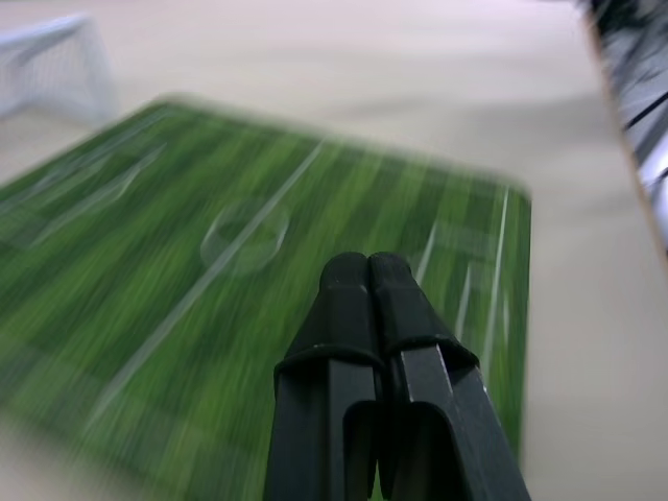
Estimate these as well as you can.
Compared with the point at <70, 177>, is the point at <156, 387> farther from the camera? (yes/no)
no
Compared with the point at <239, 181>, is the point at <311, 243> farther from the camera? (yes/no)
no
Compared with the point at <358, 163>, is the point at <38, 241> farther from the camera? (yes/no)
no
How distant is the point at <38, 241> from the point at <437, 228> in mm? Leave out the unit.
167
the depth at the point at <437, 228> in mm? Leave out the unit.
186
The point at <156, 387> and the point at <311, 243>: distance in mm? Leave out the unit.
82
